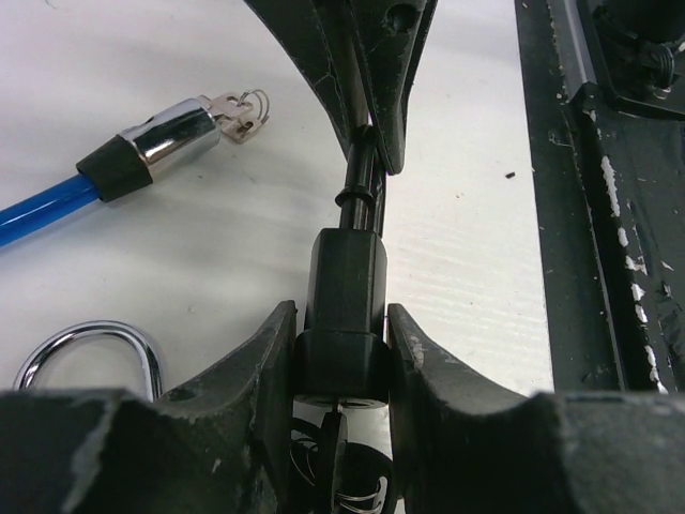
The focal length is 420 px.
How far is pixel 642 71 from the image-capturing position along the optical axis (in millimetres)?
298

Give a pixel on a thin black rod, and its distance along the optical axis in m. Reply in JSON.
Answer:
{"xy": [362, 177], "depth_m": 0.140}

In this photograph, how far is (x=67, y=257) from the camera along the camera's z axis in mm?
170

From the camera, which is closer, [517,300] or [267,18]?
[267,18]

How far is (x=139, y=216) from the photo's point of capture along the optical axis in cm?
18.5

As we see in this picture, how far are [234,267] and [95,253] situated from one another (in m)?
0.06

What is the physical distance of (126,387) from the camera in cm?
14.7

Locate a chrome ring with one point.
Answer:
(86, 348)

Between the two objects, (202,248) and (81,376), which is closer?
(81,376)

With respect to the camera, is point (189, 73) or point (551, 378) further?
point (189, 73)

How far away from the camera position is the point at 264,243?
18.8 cm

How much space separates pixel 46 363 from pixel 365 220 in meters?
0.12

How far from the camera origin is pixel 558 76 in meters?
0.33

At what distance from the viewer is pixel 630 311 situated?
0.20 metres

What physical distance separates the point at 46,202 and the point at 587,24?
0.39 meters

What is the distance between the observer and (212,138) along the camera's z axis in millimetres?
201

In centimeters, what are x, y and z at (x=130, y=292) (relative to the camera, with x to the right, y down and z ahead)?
(-8.8, 1.5, 16.6)

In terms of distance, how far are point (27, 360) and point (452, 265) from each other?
0.17 m

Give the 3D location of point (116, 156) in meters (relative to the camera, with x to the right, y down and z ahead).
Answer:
(-0.098, -0.042, 0.174)
